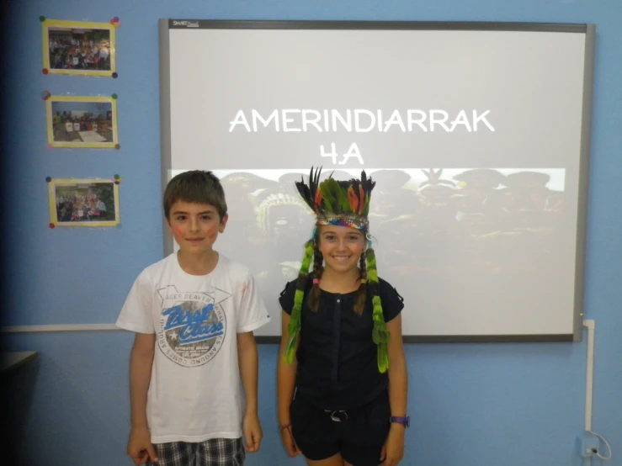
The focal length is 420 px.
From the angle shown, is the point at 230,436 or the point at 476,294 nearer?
the point at 230,436

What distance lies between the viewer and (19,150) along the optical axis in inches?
63.7

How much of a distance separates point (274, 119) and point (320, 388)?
3.23 feet

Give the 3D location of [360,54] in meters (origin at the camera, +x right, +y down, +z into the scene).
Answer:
(0.19, -0.68, 1.60)

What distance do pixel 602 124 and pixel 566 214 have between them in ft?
1.31

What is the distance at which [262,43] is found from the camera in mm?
1584

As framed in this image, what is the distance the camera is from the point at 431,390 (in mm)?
1720

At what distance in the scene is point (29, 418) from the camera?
66.2 inches

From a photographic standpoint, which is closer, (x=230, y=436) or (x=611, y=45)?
(x=230, y=436)

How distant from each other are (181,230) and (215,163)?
0.46m

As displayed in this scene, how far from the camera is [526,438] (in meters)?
1.75

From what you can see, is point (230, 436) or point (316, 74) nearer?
point (230, 436)

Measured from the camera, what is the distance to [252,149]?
1.62 m

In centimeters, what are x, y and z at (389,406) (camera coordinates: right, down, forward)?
(25, 56, 136)

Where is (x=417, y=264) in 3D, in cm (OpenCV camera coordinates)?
(42, 13, 167)

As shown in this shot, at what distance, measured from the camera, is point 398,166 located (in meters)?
1.65

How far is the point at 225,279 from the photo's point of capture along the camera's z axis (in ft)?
4.25

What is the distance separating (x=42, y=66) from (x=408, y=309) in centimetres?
171

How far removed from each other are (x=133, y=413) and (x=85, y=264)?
2.21ft

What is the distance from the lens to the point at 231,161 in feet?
5.29

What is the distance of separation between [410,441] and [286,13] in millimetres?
1787
